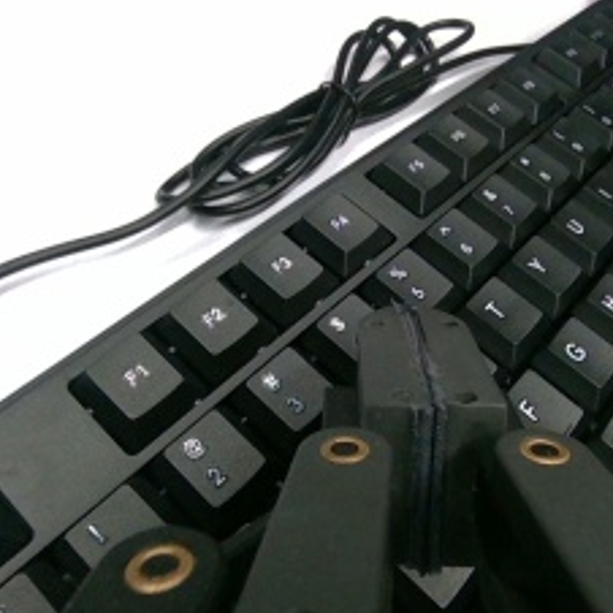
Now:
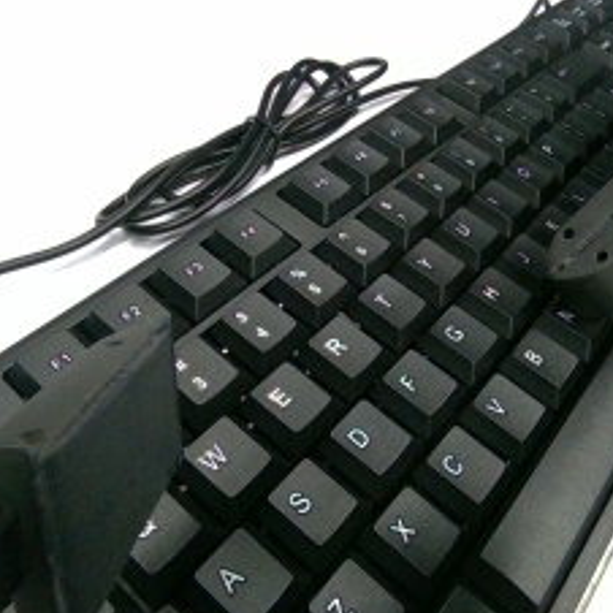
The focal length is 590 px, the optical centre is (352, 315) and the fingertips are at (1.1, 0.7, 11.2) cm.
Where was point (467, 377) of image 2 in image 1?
[591, 404]
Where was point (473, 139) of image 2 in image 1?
[577, 119]
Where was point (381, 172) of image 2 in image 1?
[481, 155]
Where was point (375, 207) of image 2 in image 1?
[477, 197]
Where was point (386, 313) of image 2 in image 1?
[498, 325]
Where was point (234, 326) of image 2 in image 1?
[328, 334]
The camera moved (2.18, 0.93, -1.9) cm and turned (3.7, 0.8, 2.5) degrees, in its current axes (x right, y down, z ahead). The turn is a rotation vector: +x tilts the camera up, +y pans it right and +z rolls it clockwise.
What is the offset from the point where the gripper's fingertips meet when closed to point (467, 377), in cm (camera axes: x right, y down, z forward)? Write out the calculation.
Match in image 1: (591, 404)
Lens distortion: small
Without the rotation = (591, 404) rotated by (-3.7, -0.8, -2.5) degrees = (589, 432)
Disparity in x = 589 - 467 = 122 px
Pixels from centre = 589 - 352 = 237 px
Depth = (focal length * move right - pixels from centre * move ahead) / disparity = (590 * 2.18 - 237 * (-1.9)) / 122 = (1286.2 - (-450.3)) / 122 = 1736.5 / 122 = 14.2 cm
Right of the camera = (x - centre x) * depth / focal length = (467 - 352) * 14.2 / 590 = 2.8 cm
Down from the camera = (y - centre y) * depth / focal length = (377 - 315) * 14.2 / 590 = 1.5 cm
From the fingertips = (right, down, depth) - fingertips = (2.8, 1.5, 14.2) - (1.1, 0.7, 11.2) = (1.7, 0.8, 3.0) cm
Between the fingers? no
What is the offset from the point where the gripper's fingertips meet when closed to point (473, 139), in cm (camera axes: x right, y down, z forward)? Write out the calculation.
Match in image 1: (577, 119)
Lens distortion: small
Without the rotation = (577, 119) rotated by (-3.7, -0.8, -2.5) degrees = (556, 152)
Disparity in x = 556 - 473 = 83 px
Pixels from centre = 556 - 352 = 204 px
Depth = (focal length * move right - pixels from centre * move ahead) / disparity = (590 * 2.18 - 204 * (-1.9)) / 83 = (1286.2 - (-387.6)) / 83 = 1673.8 / 83 = 20.2 cm
Right of the camera = (x - centre x) * depth / focal length = (473 - 352) * 20.2 / 590 = 4.1 cm
Down from the camera = (y - centre y) * depth / focal length = (139 - 315) * 20.2 / 590 = -6.0 cm
From the fingertips = (right, down, depth) - fingertips = (4.1, -6.0, 20.2) - (1.1, 0.7, 11.2) = (3.0, -6.7, 9.0) cm
Between the fingers? no
